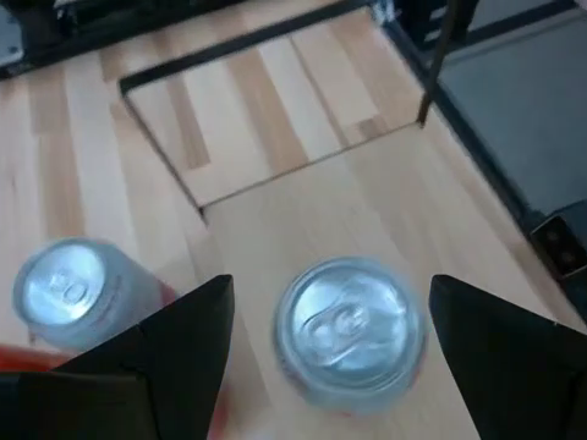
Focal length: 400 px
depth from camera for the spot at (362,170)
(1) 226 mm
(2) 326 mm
(2)
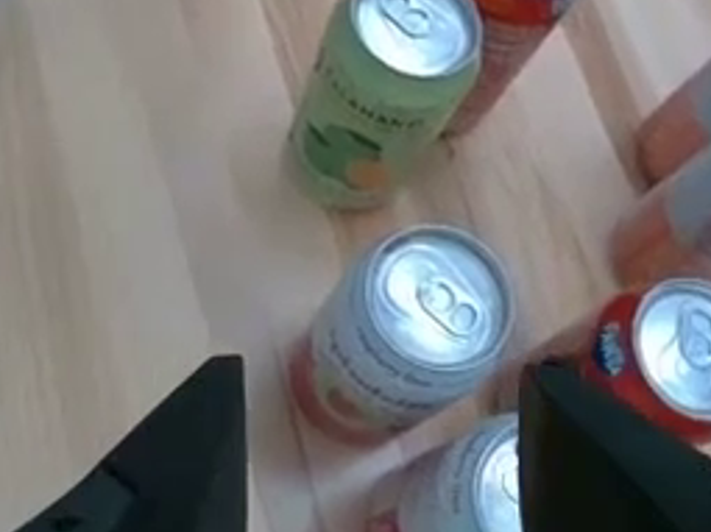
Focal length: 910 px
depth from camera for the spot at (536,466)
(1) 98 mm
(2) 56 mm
(1)
